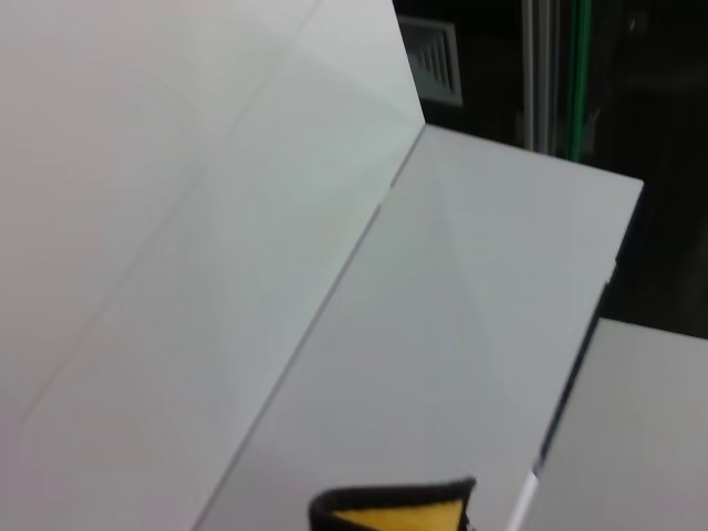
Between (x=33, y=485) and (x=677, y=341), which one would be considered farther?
(x=677, y=341)

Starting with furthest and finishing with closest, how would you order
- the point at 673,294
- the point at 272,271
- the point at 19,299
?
the point at 673,294, the point at 272,271, the point at 19,299

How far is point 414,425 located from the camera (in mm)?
923

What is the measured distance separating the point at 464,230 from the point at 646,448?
16.90 inches

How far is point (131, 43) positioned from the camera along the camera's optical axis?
2.001 feet

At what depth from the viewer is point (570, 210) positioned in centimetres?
105.2

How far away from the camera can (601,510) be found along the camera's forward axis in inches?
39.52

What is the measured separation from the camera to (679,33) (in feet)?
7.220

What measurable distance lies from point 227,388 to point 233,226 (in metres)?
0.217

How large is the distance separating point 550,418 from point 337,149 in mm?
468

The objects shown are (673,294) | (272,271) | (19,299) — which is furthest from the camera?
(673,294)

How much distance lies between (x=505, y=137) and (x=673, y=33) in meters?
0.688

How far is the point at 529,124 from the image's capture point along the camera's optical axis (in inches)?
90.41

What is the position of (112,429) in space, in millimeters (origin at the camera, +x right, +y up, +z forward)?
(-244, -168, 707)

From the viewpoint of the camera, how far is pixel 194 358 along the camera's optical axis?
0.790m

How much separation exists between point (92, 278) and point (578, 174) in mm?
767

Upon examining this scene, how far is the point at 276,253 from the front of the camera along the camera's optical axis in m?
0.877

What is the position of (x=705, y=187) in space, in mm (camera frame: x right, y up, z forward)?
(1276, 289, 2424)

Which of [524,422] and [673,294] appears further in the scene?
[673,294]

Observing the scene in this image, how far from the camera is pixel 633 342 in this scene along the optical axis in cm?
110.8

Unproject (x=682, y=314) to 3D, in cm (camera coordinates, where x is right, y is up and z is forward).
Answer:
(137.2, -19.0, 278.6)

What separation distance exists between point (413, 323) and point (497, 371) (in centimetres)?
13.6

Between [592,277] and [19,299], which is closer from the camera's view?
[19,299]
